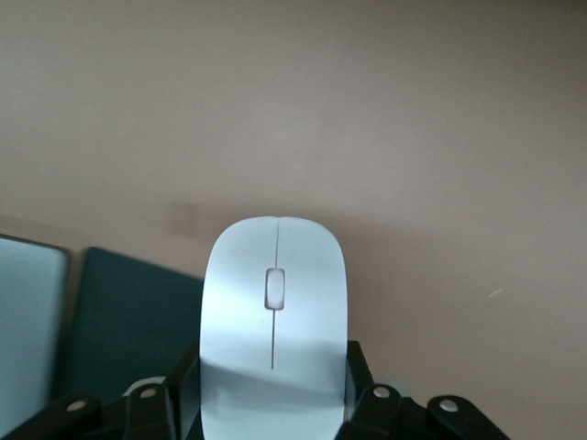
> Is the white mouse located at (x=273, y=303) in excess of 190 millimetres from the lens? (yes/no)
no
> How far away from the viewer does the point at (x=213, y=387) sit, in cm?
Approximately 13.8 centimetres.
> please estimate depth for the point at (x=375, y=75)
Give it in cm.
Close to 27.7 centimetres.
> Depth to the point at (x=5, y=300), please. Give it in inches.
Approximately 11.9 inches.
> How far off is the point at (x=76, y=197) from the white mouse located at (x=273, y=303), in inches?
Close to 9.7 inches.
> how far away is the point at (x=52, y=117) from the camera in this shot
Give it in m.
Looks like 0.295 metres.
